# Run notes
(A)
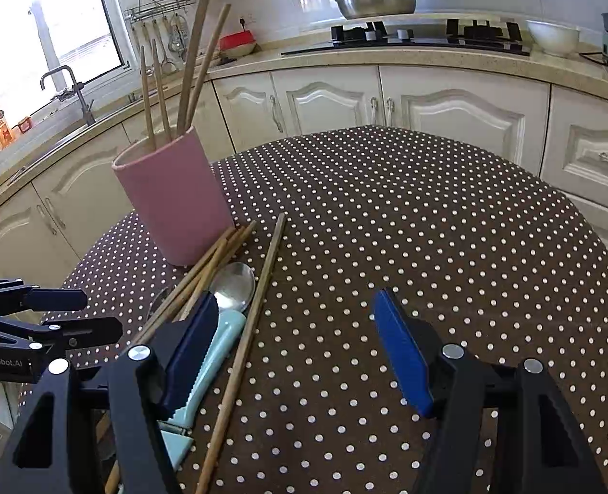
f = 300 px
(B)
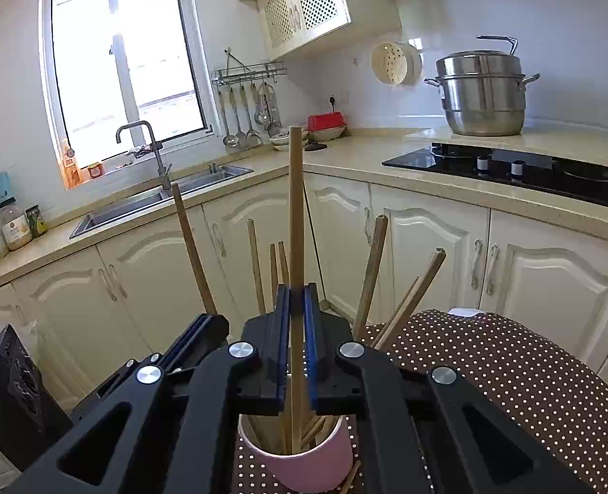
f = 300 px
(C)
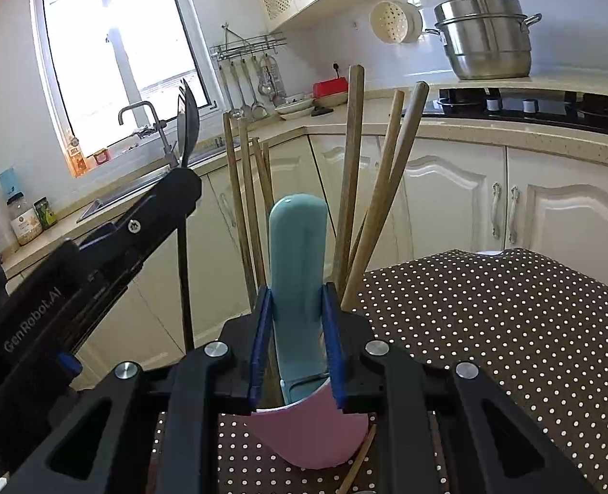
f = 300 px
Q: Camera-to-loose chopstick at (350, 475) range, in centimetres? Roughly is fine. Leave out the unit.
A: 16
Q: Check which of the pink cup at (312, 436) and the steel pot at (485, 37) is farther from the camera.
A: steel pot
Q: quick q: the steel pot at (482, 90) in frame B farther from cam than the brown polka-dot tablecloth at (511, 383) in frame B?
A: Yes.
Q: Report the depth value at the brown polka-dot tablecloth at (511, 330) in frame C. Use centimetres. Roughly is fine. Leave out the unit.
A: 22
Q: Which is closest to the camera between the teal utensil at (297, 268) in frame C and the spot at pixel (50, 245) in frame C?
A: teal utensil at (297, 268) in frame C
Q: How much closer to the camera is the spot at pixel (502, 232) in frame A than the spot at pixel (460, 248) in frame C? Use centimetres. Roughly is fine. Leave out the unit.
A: 47
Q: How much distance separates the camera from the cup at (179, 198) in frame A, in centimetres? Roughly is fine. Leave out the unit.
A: 21
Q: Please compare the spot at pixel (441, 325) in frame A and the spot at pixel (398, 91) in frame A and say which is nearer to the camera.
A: spot at pixel (441, 325) in frame A
